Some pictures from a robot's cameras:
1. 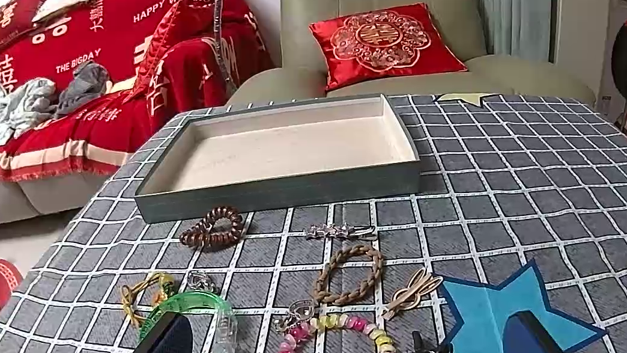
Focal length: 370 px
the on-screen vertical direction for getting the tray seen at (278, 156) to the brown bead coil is down
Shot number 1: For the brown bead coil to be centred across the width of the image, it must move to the right.
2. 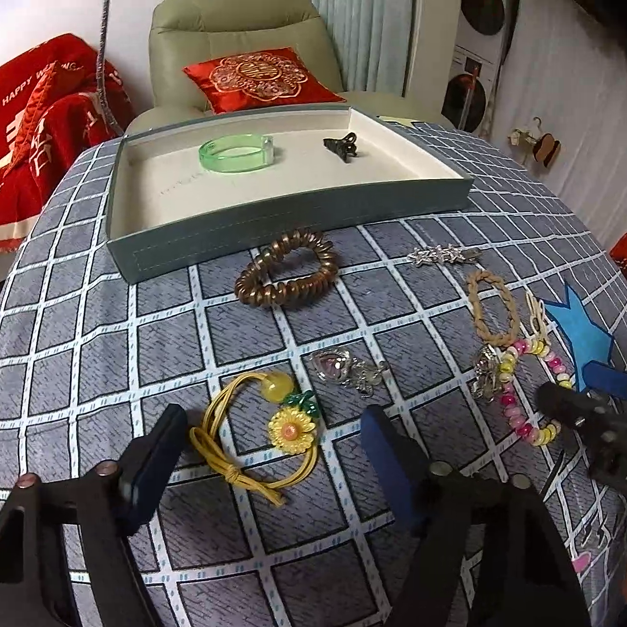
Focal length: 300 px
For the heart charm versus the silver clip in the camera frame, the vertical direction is down.
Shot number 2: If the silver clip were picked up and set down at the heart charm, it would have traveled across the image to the left.
